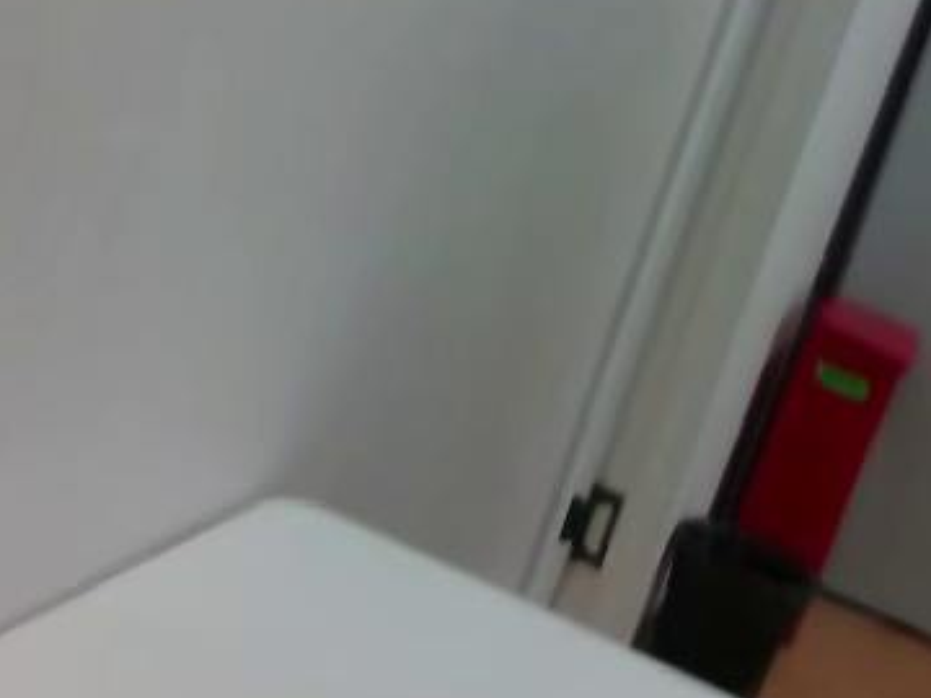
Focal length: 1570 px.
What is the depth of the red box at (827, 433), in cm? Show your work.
Real span ≈ 16.6 cm
Edge pixels: (776, 411), (868, 452)
Apparent span = √((868 − 776)² + (452 − 411)²) = 101 px
Depth = focal length × real span ÷ apparent span = 1570 × 16.6 ÷ 101 = 258.0 cm
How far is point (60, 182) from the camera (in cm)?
50.3
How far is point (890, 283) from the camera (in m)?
2.797
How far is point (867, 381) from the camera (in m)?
2.667
